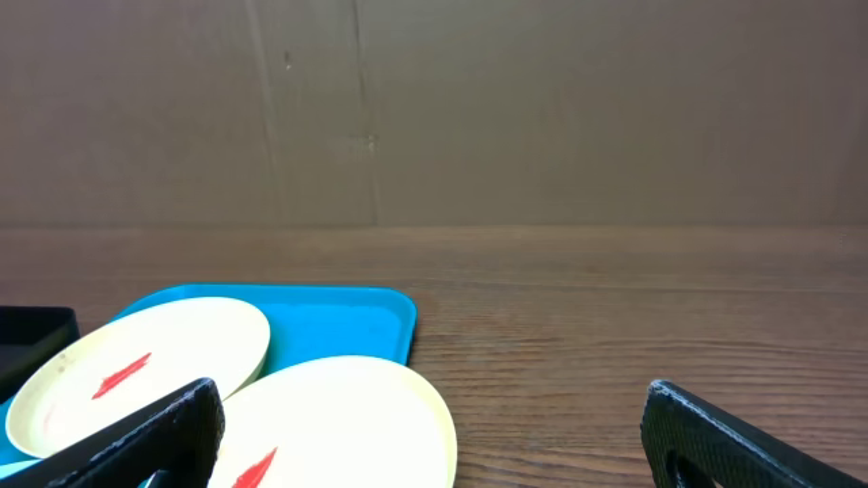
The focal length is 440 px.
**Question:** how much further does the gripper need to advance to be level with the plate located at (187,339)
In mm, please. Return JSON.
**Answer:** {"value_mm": 262}

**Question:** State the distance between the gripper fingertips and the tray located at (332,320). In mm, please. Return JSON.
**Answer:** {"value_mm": 356}

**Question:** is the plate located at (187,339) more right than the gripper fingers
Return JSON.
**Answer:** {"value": false}

